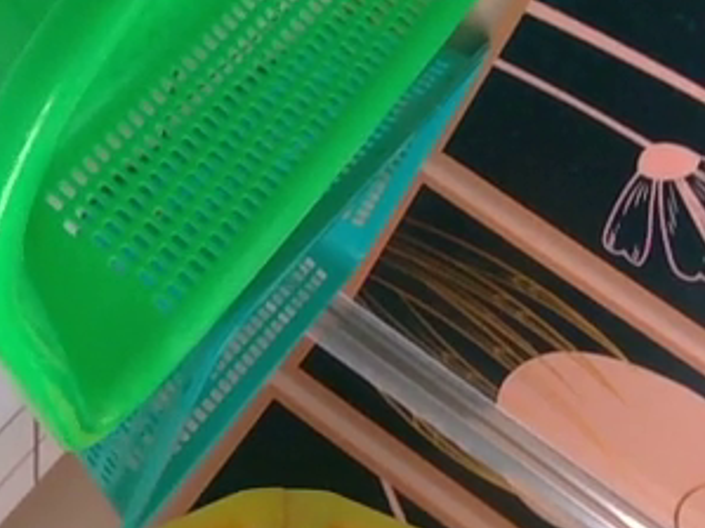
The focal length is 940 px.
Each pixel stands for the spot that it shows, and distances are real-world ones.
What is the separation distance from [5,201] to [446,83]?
1.506 feet

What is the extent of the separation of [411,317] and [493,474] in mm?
180

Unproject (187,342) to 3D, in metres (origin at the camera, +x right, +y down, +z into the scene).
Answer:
(-0.068, 0.032, 0.382)

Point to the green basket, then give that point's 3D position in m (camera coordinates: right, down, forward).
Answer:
(17, 194), at (-0.056, -0.012, 0.152)

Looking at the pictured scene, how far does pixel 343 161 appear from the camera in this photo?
42.5cm

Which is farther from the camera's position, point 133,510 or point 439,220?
point 439,220

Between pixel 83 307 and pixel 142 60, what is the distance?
0.111 metres

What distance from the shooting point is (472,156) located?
734mm

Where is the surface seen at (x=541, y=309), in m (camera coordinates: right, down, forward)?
(0.159, 0.038, 0.816)

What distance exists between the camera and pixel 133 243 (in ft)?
1.239

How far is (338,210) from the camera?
0.468m

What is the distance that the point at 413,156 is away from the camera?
2.383 feet

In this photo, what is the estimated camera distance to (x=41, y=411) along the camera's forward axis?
25.1 cm

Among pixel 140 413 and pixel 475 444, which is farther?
pixel 475 444

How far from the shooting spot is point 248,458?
88.6 centimetres

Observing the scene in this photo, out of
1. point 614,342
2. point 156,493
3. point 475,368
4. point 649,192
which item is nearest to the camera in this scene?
point 156,493

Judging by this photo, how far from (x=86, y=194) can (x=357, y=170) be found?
173 millimetres

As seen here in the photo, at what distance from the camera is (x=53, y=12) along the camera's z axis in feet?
0.461
